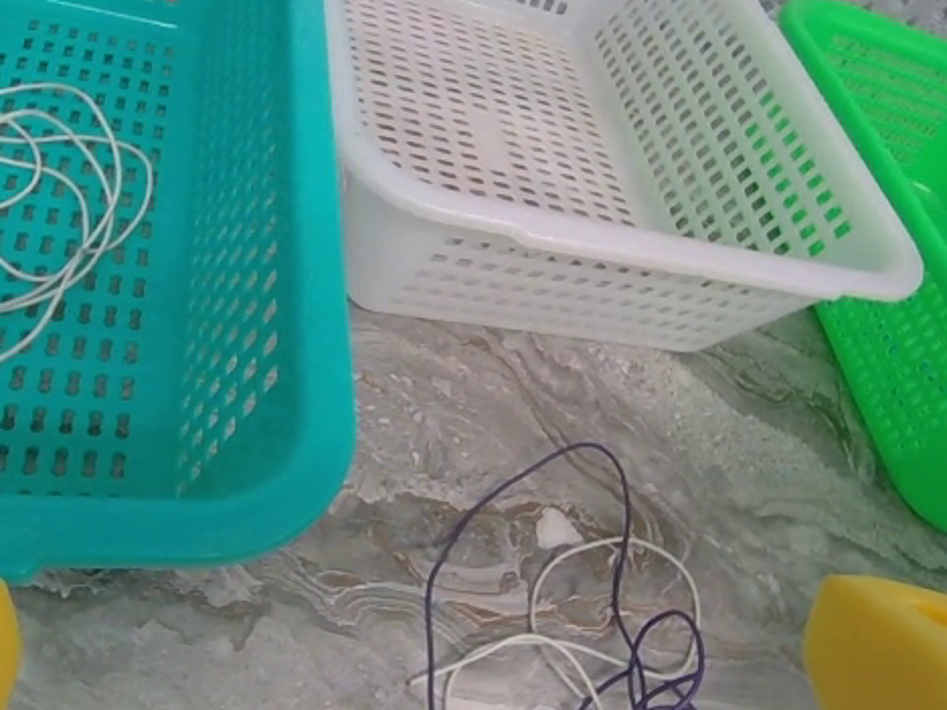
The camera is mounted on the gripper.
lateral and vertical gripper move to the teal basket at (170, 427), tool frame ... Left: 81 mm and down: 77 mm
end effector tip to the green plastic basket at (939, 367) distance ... 371 mm
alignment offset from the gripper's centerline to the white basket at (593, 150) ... Right: 113 mm and down: 42 mm
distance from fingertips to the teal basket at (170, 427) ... 195 mm
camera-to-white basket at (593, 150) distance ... 484 mm
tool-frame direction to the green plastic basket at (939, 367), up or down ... Down
